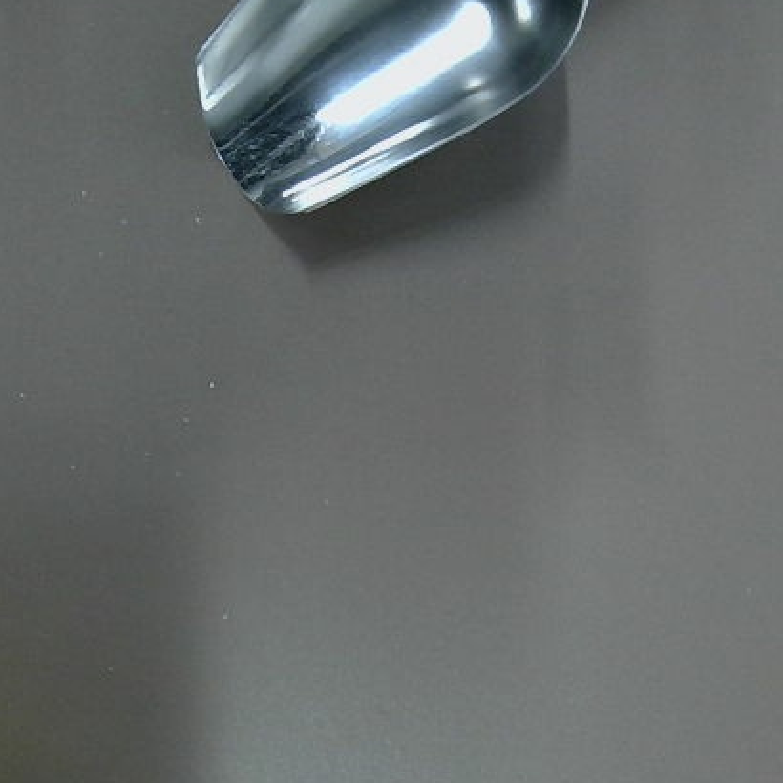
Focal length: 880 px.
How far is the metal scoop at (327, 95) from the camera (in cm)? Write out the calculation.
Actual size: about 11.7 cm
Opposite edges: (199, 95), (524, 95)
Apparent size = 524 - 199 = 325 px
Depth = focal length * actual size / apparent size = 880 * 11.7 / 325 = 31.7 cm
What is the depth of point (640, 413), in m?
0.339
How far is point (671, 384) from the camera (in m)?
0.340
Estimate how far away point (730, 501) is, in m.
0.339
